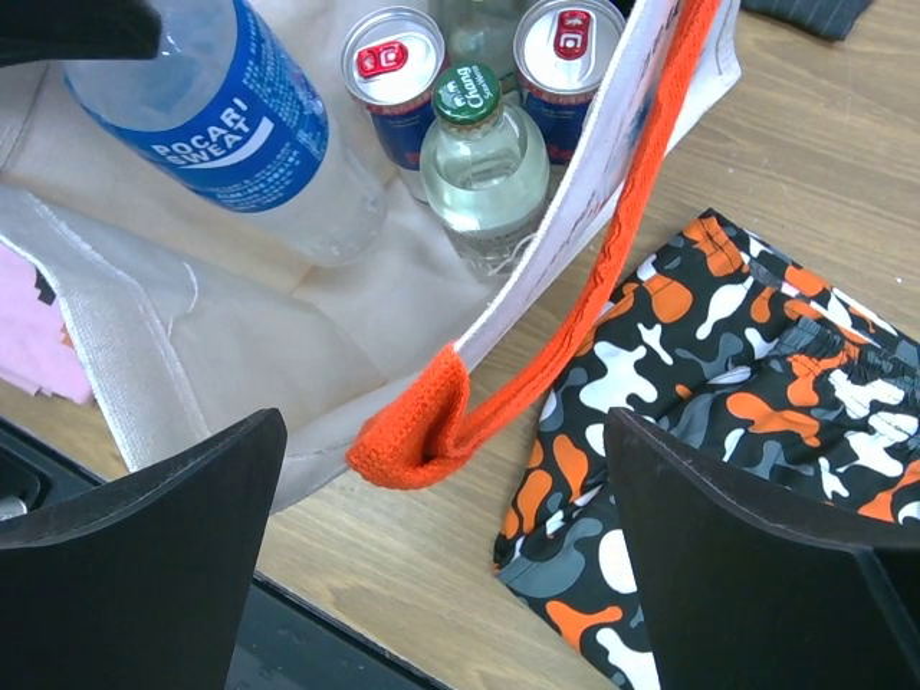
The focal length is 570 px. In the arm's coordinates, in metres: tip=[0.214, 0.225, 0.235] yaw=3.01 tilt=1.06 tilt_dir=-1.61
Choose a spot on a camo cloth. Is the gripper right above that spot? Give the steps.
Camo cloth: at (723, 341)
Where the gripper would land: (509, 440)
Gap right in the picture ≈ 0.134 m
Gap up in the picture ≈ 0.057 m
Picture right, in the arm's axes = (cos(yaw), sin(yaw)) = (cos(3.01), sin(3.01)) = (-0.991, 0.131)
Picture up, in the arm's axes = (-sin(yaw), cos(yaw)) = (-0.131, -0.991)
Move = gap right * picture right + gap up * picture up = 0.134 * (-0.991, 0.131) + 0.057 * (-0.131, -0.991) = (-0.140, -0.039) m
Target = tip + move = (0.214, 0.225) + (-0.140, -0.039) = (0.074, 0.186) m
Length of the move = sqrt((-0.140)^2 + (-0.039)^2) = 0.145 m
Lined up (within 0.02 m)? 0.145 >= 0.02, so no
